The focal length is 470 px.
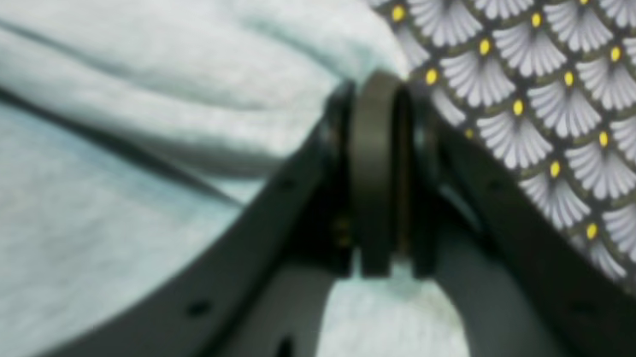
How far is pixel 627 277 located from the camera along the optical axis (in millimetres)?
177

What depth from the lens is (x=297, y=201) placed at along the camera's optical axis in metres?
0.083

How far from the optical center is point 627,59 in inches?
7.12

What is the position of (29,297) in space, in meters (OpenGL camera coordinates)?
(-0.095, -0.039, -0.178)

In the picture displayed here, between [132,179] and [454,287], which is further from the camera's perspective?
[132,179]

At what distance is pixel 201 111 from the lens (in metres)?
0.165

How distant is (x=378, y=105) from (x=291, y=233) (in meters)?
0.034

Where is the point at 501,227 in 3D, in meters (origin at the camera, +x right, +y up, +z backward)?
(0.029, -0.008, -0.070)

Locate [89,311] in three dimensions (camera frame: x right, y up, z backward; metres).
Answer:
(-0.076, -0.045, -0.178)

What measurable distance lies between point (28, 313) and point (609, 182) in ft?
0.724

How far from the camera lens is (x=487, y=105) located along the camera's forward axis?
181 mm

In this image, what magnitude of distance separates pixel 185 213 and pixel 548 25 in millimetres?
162

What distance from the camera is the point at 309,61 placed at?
0.166 m

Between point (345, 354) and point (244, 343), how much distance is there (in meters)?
0.124

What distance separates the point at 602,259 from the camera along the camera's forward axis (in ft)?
0.579

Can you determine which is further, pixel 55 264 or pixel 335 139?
pixel 55 264

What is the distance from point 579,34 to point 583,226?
0.268 feet

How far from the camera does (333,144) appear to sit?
94mm

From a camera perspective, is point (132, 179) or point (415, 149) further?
point (132, 179)

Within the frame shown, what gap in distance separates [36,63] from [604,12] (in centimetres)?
22.2

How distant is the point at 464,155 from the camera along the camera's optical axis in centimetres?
8.8
